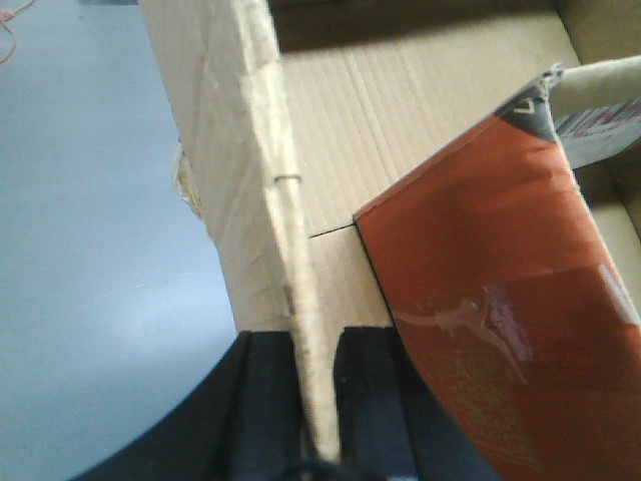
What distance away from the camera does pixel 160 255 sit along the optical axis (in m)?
1.07

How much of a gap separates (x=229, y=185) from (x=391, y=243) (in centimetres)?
14.0

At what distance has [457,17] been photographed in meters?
0.35

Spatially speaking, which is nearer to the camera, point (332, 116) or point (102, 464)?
point (102, 464)

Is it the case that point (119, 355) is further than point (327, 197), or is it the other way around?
point (119, 355)

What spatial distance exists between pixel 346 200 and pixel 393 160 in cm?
4.1

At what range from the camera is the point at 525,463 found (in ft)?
0.75

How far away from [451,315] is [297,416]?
0.551ft

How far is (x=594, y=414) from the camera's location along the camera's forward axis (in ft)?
0.60

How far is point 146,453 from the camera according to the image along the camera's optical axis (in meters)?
0.07

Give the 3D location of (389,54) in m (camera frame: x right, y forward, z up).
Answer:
(0.051, 0.321, 0.106)

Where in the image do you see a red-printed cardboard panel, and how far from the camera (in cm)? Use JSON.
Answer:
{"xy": [501, 302], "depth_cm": 20.3}

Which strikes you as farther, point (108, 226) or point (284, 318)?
point (108, 226)

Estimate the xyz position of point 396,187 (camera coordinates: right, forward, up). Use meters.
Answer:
(0.044, 0.250, 0.015)

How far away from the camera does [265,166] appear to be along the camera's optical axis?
99 mm

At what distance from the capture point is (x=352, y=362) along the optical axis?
9.3 centimetres

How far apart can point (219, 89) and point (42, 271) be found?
108.3 centimetres

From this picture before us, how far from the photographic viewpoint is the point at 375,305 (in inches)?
11.08
